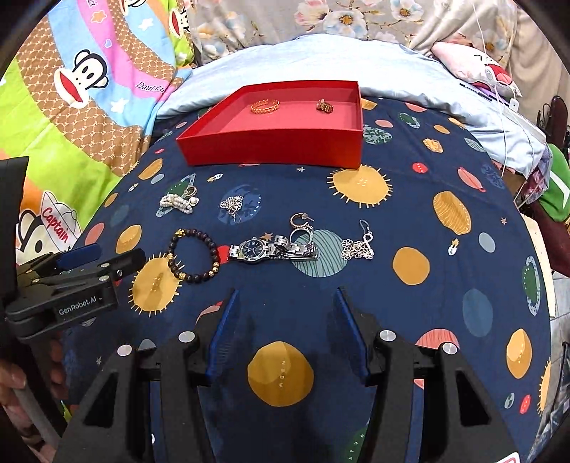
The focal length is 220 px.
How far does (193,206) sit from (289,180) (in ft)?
0.380

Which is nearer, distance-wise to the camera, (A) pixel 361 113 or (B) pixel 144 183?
(A) pixel 361 113

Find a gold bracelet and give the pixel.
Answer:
[264, 105]

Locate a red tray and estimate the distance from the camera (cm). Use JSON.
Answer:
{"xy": [271, 147], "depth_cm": 23.9}

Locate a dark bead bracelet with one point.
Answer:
[193, 255]

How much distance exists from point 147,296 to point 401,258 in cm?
23.7

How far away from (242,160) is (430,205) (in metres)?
0.228

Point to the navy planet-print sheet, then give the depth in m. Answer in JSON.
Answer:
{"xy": [409, 214], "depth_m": 0.191}

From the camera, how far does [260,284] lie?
0.576 ft

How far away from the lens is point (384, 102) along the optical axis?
1.141 feet

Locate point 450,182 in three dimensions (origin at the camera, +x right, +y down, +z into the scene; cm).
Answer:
(20.1, -7.1, 20.9)

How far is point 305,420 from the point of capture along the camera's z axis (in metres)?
0.110

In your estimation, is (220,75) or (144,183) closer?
(144,183)

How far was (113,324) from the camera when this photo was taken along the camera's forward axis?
164mm

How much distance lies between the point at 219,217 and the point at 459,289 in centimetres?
24.2

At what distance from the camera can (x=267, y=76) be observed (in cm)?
44.2

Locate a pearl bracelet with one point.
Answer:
(177, 203)

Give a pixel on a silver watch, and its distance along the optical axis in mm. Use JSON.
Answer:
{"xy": [266, 250], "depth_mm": 187}

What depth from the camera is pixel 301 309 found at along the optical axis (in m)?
0.158

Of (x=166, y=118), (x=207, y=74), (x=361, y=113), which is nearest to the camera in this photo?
(x=361, y=113)

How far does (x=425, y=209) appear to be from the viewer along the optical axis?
0.628 ft

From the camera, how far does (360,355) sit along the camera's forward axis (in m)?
0.069

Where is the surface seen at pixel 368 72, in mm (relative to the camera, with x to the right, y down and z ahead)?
(213, -433, 420)
